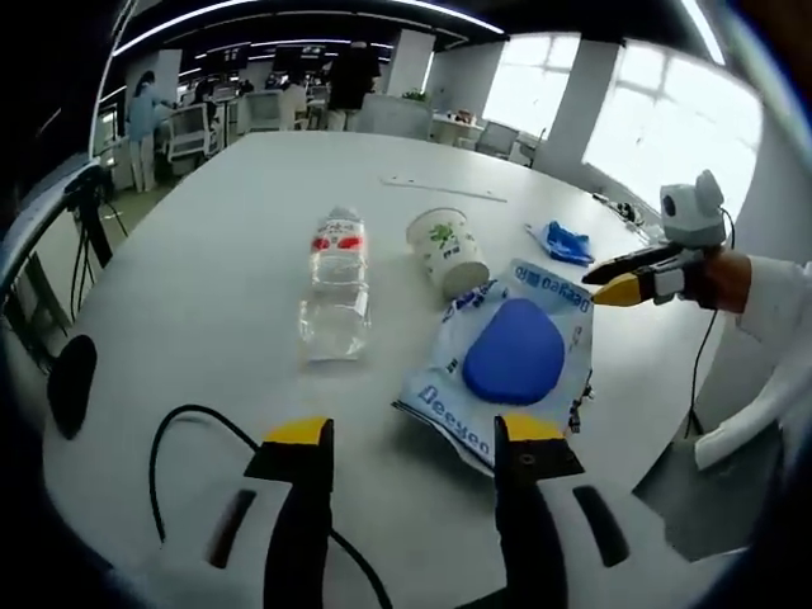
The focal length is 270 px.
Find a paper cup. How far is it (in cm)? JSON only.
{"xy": [440, 240], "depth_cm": 25.6}
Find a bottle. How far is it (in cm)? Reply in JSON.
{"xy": [334, 311], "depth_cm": 19.1}
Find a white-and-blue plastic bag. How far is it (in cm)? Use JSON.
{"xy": [435, 396], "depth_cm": 15.4}
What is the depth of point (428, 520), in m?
0.12
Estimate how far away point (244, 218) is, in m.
0.30
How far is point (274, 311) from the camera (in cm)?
21.0
